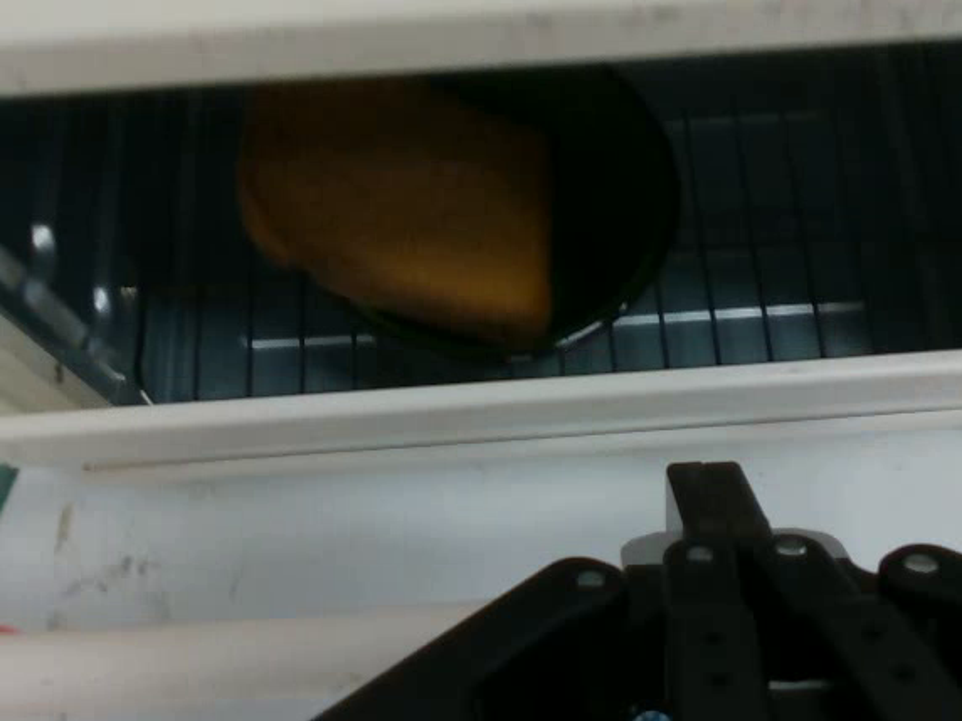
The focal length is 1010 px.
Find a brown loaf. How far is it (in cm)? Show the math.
Location: (406, 194)
Edges: (243, 152), (549, 238)
Apparent span = √((549 - 243)² + (238 - 152)²) = 318 px
Real span ≈ 13.3 cm
Distance = focal length · real span / apparent span = 1010 · 13.3 / 318 = 42.2 cm
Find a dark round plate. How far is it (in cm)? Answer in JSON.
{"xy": [614, 168], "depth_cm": 44.9}
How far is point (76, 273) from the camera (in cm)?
40.7
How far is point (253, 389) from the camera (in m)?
0.499
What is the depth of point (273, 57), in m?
0.205
